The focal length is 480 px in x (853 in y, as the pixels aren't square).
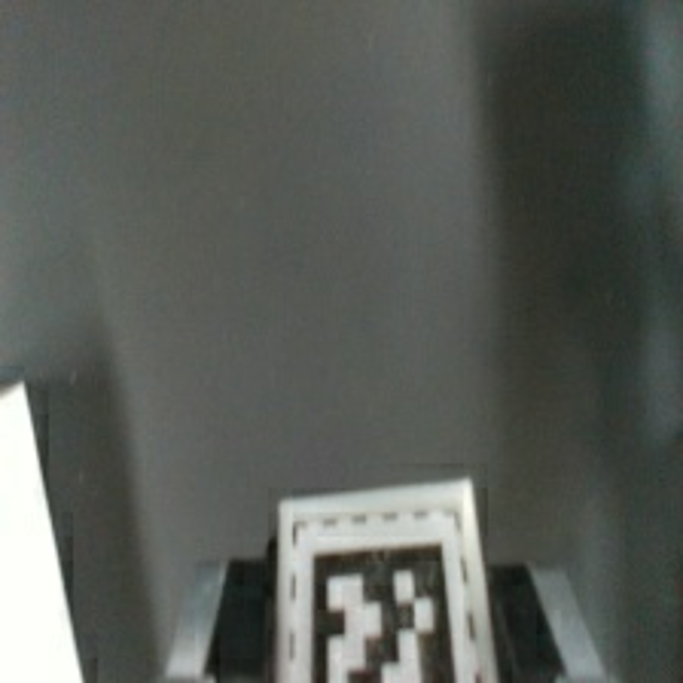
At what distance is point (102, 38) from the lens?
0.502 ft

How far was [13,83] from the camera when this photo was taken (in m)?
0.155

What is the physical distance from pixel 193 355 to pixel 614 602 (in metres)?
0.158

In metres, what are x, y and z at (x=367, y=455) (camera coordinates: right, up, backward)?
(0.007, -0.024, -0.170)

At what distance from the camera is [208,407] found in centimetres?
16.8

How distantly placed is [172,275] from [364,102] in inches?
2.83

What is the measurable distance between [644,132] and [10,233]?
20.9 cm

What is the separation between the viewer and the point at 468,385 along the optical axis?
0.166 meters

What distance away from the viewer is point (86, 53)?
154 mm

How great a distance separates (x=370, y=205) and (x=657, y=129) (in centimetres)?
9.3

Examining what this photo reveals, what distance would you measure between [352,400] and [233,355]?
0.138 feet

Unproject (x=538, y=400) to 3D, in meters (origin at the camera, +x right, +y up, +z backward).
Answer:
(0.066, -0.013, -0.166)

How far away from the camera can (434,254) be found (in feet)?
0.527

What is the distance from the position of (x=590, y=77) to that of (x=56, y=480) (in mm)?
196

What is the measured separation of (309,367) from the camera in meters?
0.166

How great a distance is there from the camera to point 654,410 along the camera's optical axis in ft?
0.545

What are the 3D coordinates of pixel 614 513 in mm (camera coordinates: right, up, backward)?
(95, -35, -171)

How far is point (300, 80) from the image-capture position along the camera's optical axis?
0.154 meters
